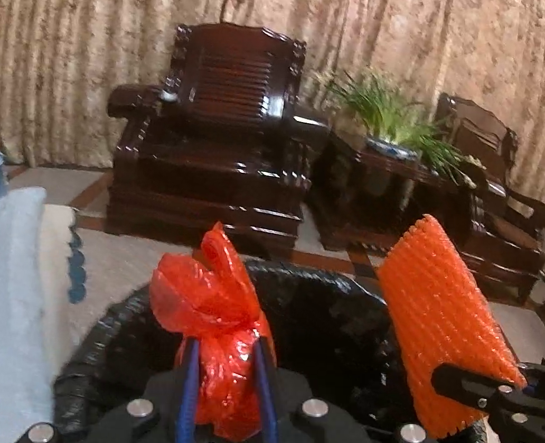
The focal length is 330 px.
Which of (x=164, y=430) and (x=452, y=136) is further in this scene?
(x=452, y=136)

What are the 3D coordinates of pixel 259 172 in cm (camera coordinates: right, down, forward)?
(-4.6, -18.6, 122.6)

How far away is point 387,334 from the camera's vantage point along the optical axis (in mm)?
305

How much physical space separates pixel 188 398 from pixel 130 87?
128.4 centimetres

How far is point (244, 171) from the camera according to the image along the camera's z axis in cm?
120.8

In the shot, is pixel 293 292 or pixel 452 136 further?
pixel 452 136

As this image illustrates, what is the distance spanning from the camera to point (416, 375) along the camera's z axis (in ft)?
0.531

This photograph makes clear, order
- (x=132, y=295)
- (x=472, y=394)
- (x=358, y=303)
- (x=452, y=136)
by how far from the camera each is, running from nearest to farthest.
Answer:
(x=472, y=394)
(x=132, y=295)
(x=358, y=303)
(x=452, y=136)

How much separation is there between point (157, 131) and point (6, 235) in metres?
1.146

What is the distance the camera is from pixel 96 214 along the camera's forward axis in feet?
4.598

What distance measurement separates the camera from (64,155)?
188.4 centimetres

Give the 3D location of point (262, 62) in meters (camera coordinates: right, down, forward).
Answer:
(-0.030, -0.868, 1.625)

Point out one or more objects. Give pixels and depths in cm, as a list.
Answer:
- dark wooden armchair (225,145): 156.1 cm
- knotted red plastic bag (219,339): 11.4 cm
- gold patterned curtain (330,38): 170.3 cm
- potted green plant (393,117): 145.9 cm

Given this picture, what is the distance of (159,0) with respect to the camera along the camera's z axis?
5.067ft

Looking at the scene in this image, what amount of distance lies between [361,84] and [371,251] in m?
0.893

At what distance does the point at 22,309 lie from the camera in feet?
0.659

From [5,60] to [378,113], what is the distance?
2.422 meters

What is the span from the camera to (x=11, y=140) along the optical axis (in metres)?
1.746
